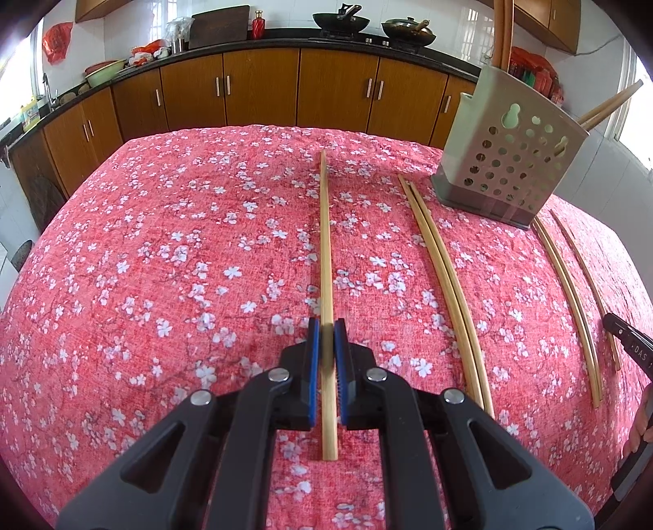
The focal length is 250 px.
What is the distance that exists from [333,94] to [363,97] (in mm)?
151

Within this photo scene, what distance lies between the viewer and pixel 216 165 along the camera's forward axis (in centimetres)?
22.7

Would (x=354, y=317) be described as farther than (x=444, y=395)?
Yes

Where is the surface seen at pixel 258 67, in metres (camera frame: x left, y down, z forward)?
(0.326, -0.961, 0.897)

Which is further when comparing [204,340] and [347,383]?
[204,340]

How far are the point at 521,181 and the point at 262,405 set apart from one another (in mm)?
269

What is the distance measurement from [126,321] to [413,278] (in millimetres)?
188

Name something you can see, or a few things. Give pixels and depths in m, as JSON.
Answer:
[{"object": "cabinets", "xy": [261, 86], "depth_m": 0.980}, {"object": "chopsticks", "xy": [443, 261], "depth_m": 0.168}, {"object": "holder", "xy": [510, 163], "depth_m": 0.169}, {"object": "tablecloth", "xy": [163, 245], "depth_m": 0.155}]

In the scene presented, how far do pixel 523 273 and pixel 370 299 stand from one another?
15.4cm

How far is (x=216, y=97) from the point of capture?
3.265 feet

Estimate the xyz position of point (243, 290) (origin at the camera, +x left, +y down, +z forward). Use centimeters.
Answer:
(4.8, 1.4, 14.1)

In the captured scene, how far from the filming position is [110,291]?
0.126 meters

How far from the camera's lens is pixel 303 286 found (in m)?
0.147

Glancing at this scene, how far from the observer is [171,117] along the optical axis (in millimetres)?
1031

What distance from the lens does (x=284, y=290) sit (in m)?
0.144

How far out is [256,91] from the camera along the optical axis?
1002 mm

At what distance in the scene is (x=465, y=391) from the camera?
0.112 m

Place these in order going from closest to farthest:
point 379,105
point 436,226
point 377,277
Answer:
point 377,277
point 436,226
point 379,105
